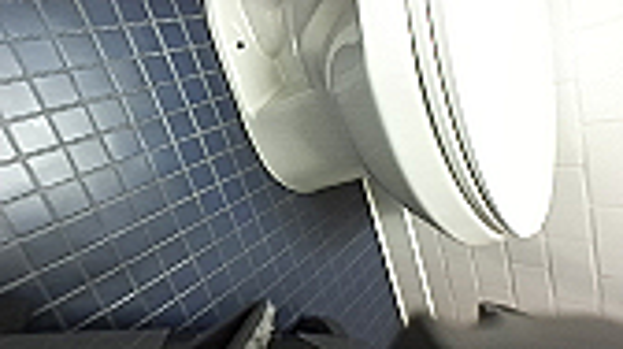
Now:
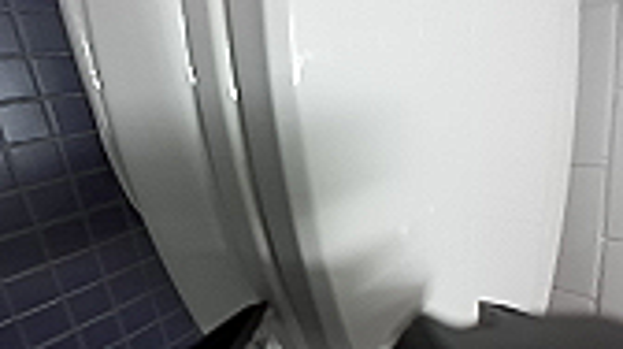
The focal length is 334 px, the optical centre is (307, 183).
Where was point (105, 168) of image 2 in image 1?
[247, 143]
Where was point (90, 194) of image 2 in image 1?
[242, 161]
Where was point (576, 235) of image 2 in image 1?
[565, 127]
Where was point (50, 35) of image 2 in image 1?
[209, 60]
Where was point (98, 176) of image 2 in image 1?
[244, 148]
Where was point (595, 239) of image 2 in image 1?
[576, 126]
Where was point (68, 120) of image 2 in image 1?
[225, 113]
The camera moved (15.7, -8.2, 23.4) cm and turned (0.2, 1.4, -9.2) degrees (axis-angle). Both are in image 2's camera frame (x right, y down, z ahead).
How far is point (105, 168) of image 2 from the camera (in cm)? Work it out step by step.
In image 1: (247, 143)
Lens distortion: small
Corrected for the turn = (247, 143) rotated by (-0.2, -1.4, 9.2) degrees = (246, 134)
Parallax in x = 246 - 105 = 141 px
Pixels from centre = 246 - 307 = -61 px
Depth = (focal length × move right - pixels from centre × move ahead) / parallax = (334 × 15.7 - (-61) × 23.4) / 141 = (5243.8 - (-1427.4)) / 141 = 6671.2 / 141 = 47.3 cm
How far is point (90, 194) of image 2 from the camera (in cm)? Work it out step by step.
In image 1: (242, 161)
Lens distortion: small
Corrected for the turn = (242, 161) rotated by (-0.2, -1.4, 9.2) degrees = (238, 151)
Parallax in x = 238 - 90 = 148 px
Pixels from centre = 238 - 307 = -69 px
Depth = (focal length × move right - pixels from centre × move ahead) / parallax = (334 × 15.7 - (-69) × 23.4) / 148 = (5243.8 - (-1614.6)) / 148 = 6858.4 / 148 = 46.3 cm
